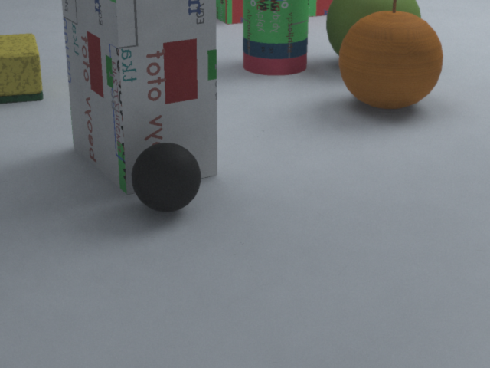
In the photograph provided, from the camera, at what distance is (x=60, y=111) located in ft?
2.168

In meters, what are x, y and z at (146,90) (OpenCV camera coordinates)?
(-0.057, -0.055, 0.499)

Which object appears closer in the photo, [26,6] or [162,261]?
[162,261]

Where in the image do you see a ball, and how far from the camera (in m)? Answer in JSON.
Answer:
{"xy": [166, 177], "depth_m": 0.472}

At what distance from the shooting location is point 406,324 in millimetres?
388

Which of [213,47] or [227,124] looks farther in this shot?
[227,124]

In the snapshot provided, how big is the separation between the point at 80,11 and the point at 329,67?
1.013 feet

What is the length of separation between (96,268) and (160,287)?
0.039 meters

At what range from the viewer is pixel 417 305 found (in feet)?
1.323

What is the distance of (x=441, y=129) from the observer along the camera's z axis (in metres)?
0.626

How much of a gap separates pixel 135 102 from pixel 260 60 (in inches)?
10.68

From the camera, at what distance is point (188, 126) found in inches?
20.55

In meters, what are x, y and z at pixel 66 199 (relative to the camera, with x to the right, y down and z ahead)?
(-0.106, 0.009, 0.511)

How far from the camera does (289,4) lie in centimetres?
73.0

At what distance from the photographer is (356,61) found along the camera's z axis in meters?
0.638

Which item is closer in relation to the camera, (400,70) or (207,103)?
(207,103)

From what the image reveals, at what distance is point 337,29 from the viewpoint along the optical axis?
74.6cm

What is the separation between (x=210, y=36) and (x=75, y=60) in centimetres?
9.8
